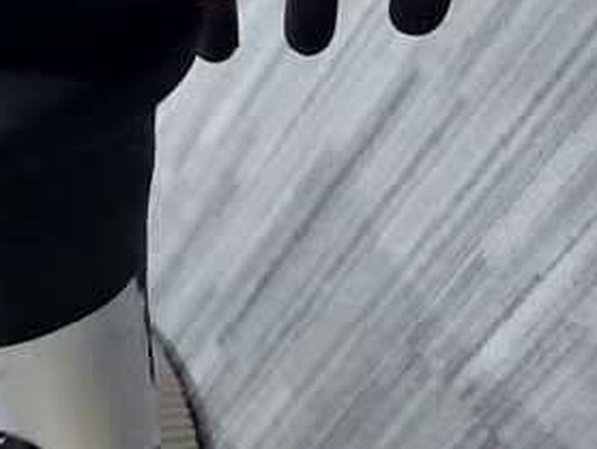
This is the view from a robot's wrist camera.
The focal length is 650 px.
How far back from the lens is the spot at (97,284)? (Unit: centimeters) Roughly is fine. 7 cm
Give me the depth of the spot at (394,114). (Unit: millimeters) 734 mm
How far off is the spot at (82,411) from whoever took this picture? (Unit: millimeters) 70 mm
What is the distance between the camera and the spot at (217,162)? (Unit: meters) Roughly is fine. 0.90 m
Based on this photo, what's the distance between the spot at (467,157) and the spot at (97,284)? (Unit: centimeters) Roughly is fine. 65 cm
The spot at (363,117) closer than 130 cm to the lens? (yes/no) yes
